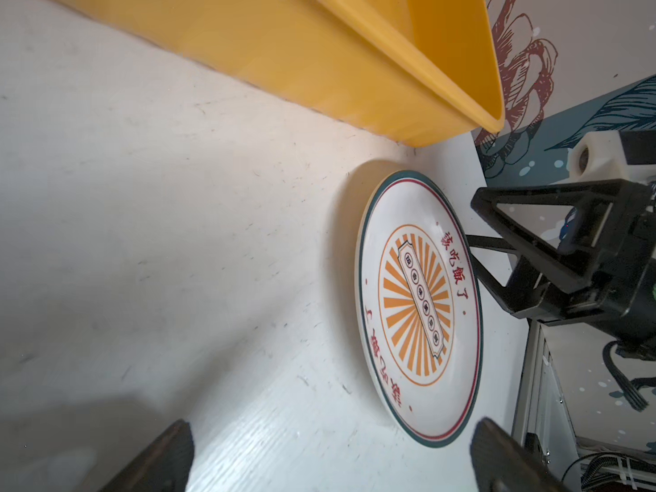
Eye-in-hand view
- Does the yellow plastic bin at <390, 65> fall inside a 0.081 m radius around the gripper's fingertips?
= No
- In image coordinates, must the yellow plastic bin at <390, 65> move up or down to reach the top plate at <417, 285>?
= down
- Tell me: left or right, which way does the top plate at <417, 285> have to move in this photo to be in line with the gripper?
= left
